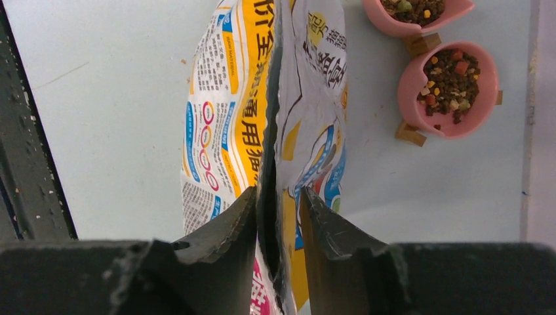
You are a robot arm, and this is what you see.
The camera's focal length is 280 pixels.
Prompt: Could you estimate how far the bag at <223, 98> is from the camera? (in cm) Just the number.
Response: 20.6

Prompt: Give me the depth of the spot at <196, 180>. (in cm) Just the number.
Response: 26.3

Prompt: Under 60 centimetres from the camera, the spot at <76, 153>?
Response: yep

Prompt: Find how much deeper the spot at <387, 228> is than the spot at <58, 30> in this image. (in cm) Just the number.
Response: 12.4

